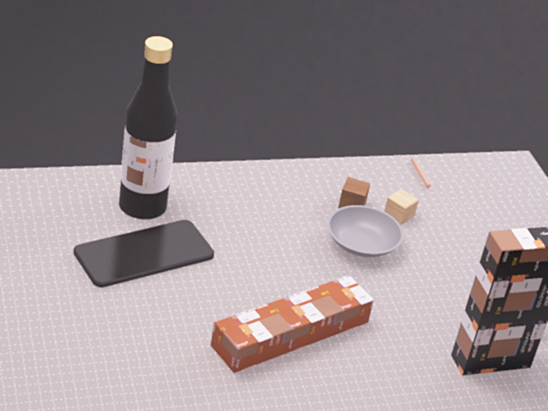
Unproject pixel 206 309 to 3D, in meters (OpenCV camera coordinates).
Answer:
(-0.076, 0.118, 1.447)

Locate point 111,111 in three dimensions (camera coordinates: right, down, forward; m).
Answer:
(-0.393, -0.227, 3.091)

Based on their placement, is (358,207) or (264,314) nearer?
(264,314)

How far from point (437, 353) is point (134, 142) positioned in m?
0.427

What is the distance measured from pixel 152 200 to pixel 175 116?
0.380ft

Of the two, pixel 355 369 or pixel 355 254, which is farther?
pixel 355 254

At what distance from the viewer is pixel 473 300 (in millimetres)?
1378

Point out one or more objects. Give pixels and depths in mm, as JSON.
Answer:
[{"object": "phone", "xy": [143, 253], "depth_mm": 1498}, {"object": "block", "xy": [354, 193], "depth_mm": 1615}]

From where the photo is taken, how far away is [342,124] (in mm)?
3191

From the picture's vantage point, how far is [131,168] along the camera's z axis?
1.521 meters

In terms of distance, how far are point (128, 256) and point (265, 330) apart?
0.210m

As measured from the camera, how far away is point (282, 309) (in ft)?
4.625

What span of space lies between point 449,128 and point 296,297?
6.208 ft

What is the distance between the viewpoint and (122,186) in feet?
5.091

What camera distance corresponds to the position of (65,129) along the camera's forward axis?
300.3 centimetres

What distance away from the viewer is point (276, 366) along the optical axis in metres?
1.389

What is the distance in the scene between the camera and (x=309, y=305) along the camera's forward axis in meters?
1.422

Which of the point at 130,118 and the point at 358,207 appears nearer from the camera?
the point at 130,118
